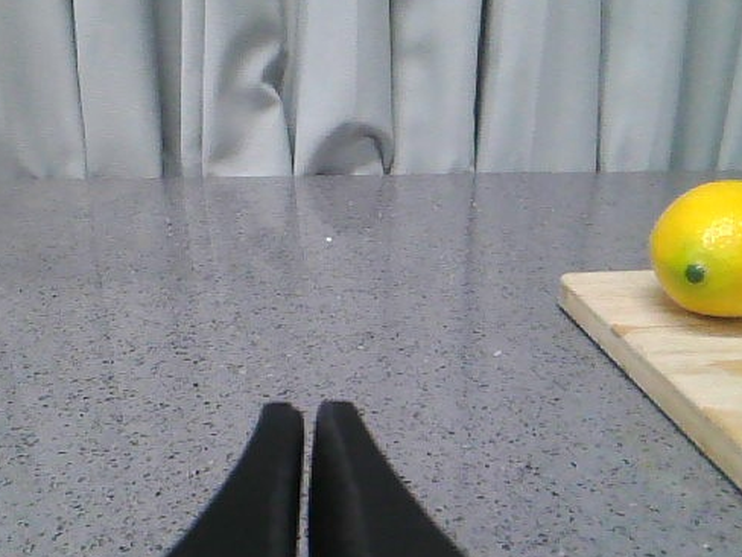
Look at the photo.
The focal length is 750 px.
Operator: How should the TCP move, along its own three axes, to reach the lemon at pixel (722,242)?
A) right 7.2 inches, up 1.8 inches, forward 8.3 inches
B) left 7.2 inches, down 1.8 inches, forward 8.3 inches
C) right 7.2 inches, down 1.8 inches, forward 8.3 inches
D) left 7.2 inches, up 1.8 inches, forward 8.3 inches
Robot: C
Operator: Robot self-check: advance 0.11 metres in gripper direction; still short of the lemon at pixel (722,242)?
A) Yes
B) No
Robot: A
